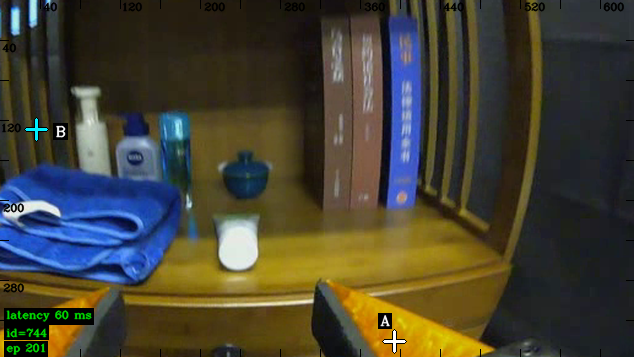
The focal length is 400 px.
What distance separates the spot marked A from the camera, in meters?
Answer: 0.104
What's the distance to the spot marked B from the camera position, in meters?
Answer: 0.489
